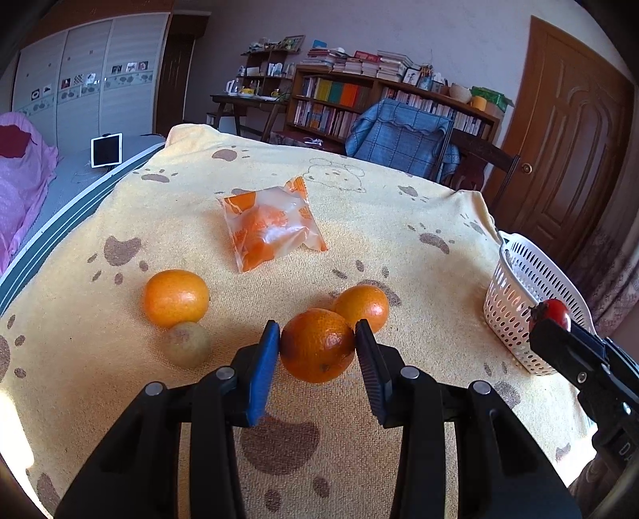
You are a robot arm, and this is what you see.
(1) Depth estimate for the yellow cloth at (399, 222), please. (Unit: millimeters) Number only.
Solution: 314
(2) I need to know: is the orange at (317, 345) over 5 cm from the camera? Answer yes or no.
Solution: yes
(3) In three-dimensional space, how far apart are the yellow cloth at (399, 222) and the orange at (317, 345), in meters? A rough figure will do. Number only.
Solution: 0.25
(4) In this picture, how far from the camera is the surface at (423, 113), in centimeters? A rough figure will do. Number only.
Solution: 105
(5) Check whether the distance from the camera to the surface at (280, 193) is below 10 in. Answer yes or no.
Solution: yes
